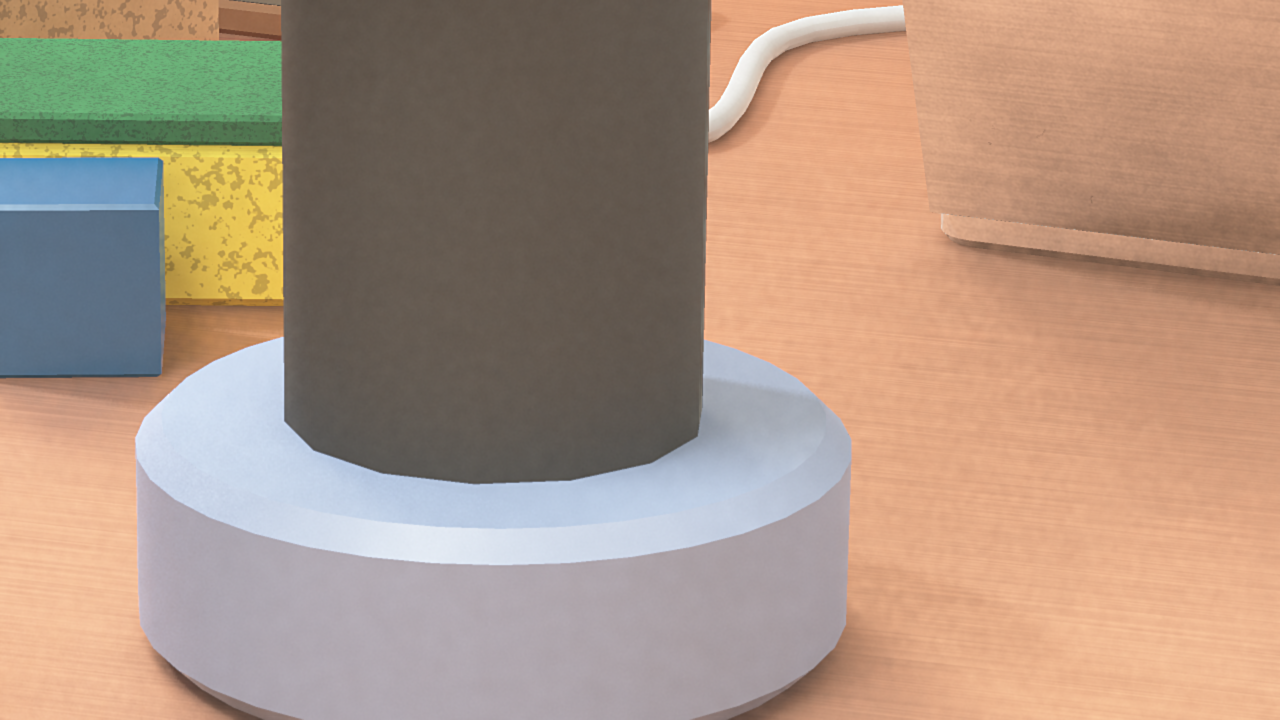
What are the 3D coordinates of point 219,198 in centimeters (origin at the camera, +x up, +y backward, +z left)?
(3.0, -85.5, 7.9)

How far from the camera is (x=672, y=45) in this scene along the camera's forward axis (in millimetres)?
661

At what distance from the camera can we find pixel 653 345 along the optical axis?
0.672 m

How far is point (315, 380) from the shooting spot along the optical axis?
67.6 centimetres

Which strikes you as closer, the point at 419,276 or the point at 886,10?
the point at 419,276

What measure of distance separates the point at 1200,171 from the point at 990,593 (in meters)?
0.175

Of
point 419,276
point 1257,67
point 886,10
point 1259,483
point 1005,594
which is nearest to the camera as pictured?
point 419,276

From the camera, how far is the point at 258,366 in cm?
71.8

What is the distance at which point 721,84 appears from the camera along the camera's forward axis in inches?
40.49

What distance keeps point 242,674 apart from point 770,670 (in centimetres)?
7.8

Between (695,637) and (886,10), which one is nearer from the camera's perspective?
(695,637)

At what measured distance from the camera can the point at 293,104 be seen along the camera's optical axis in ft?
2.204

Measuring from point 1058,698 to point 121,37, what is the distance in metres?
0.339

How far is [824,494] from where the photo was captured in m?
0.678

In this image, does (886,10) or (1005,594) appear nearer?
(1005,594)

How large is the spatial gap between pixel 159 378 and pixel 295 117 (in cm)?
16.0

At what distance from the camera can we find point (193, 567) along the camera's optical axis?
67.0 centimetres

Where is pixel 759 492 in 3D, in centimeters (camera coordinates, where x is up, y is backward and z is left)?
(-1.9, -66.7, -1.8)

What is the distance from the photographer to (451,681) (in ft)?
2.141

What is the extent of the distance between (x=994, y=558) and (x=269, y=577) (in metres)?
0.139

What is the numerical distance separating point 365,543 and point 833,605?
0.079 metres

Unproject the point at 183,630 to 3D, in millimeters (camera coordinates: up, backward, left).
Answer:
(-40, -675, 68)

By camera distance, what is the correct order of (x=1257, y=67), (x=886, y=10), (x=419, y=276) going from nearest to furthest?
(x=419, y=276) < (x=1257, y=67) < (x=886, y=10)
